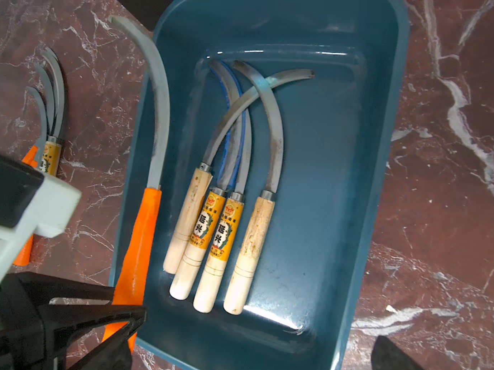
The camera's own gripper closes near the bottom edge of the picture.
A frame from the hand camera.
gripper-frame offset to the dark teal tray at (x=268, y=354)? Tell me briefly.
Move 1.9 cm right, 15.6 cm down and 10.6 cm forward.

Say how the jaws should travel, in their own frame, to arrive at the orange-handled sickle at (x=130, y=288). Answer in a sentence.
Move the gripper 10.0 cm left, 5.5 cm down and 8.9 cm forward.

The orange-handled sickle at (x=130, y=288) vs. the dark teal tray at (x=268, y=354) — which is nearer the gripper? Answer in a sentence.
Comparing the orange-handled sickle at (x=130, y=288) with the dark teal tray at (x=268, y=354), the fingertips are nearer to the orange-handled sickle.

